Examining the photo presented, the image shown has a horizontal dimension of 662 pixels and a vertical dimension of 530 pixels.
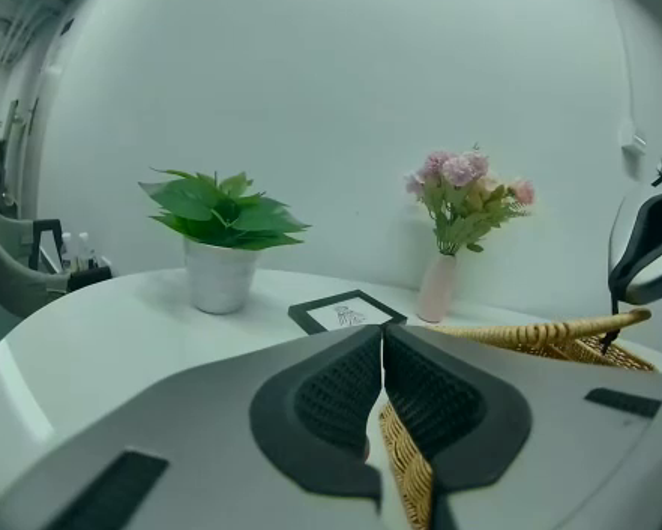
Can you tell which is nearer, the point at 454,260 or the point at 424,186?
the point at 424,186

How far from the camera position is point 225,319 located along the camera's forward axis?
310mm

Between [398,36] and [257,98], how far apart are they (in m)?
0.409

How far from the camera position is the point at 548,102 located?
0.318 meters

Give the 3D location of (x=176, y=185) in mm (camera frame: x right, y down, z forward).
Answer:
(-181, -81, 236)

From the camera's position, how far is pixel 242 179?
331 mm

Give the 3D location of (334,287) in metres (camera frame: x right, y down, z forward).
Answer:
(0.005, 0.046, 0.469)

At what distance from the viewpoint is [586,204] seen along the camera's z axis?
0.363 m

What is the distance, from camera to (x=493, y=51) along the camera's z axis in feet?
1.049

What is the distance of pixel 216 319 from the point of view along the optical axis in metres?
0.305

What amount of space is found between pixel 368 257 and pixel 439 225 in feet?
0.683

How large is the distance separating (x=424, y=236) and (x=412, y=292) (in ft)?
0.446

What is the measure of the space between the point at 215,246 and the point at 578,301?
2.864 feet

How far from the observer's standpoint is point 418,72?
0.393m

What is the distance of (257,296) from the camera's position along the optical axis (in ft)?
1.252

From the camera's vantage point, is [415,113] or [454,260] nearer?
[454,260]

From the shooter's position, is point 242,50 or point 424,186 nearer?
point 424,186
